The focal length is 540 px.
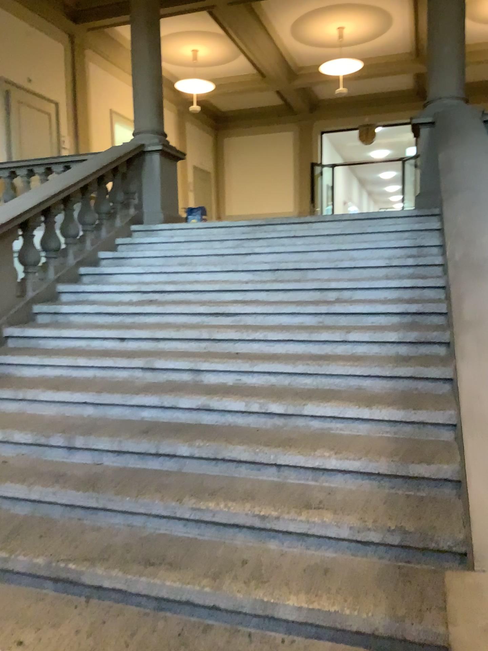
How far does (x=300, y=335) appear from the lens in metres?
3.54

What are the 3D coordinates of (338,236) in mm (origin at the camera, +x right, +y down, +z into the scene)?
(862, -741, 4918)

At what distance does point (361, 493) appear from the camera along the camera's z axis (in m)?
2.33

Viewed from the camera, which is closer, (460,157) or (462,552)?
(462,552)

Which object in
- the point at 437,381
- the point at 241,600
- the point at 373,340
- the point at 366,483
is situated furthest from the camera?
the point at 373,340

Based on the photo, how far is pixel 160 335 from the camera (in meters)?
3.86

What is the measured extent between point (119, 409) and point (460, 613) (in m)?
2.44

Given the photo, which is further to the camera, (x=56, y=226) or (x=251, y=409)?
(x=56, y=226)

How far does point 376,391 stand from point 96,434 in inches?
60.8

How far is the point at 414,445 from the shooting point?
2.55 meters

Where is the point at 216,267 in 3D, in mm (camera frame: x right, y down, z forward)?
(-242, -462, 4883)

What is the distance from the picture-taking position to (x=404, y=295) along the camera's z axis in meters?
3.86

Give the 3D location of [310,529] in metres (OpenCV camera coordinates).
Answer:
(0.27, 0.84, 2.17)

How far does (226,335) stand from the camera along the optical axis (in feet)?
12.1

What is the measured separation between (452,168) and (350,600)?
2721 millimetres

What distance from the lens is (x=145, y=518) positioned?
2428 millimetres

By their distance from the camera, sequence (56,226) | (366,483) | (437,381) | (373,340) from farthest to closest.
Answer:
1. (56,226)
2. (373,340)
3. (437,381)
4. (366,483)

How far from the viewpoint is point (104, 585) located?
2.13m

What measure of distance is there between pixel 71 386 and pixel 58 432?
459 mm

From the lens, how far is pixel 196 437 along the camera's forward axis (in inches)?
112

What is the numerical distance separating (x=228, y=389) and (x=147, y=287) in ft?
5.89

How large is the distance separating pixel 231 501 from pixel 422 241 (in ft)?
10.00

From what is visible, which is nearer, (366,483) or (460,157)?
(366,483)
